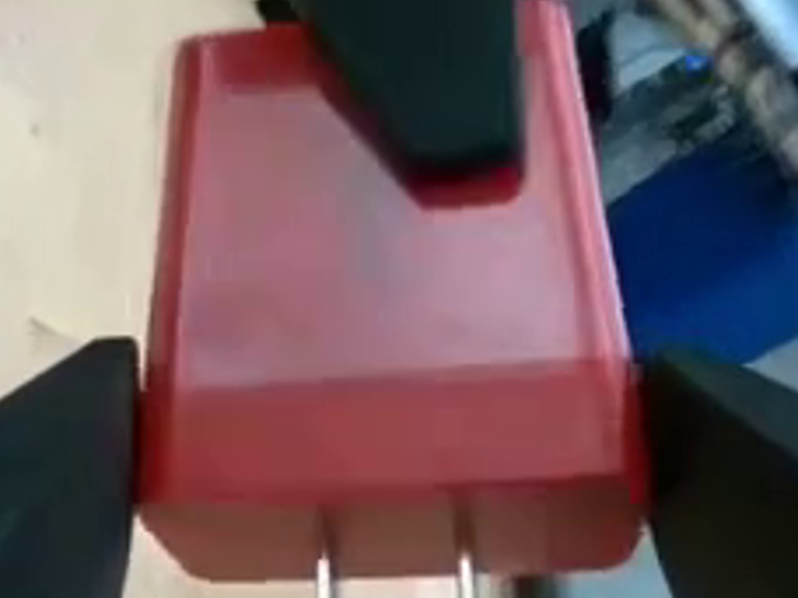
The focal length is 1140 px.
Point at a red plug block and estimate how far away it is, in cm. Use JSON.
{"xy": [386, 389], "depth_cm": 9.7}
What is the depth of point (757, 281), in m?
3.156
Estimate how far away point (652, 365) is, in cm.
10.0
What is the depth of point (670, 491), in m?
0.095
